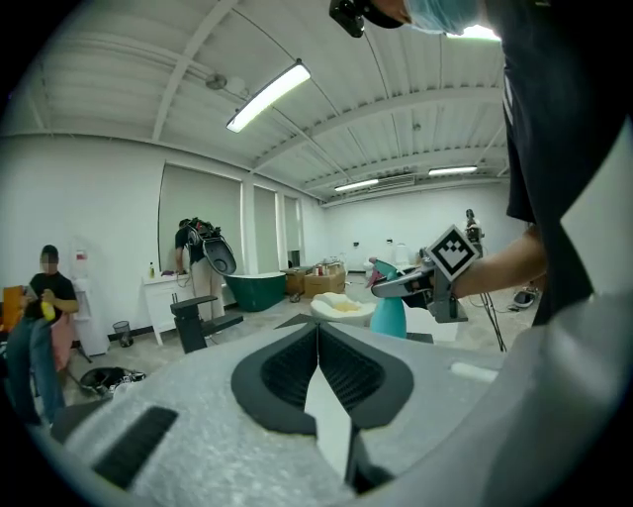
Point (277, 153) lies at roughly 2.43 meters from the camera.
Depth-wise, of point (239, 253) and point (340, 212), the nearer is point (239, 253).
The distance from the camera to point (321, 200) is 5.14 meters.
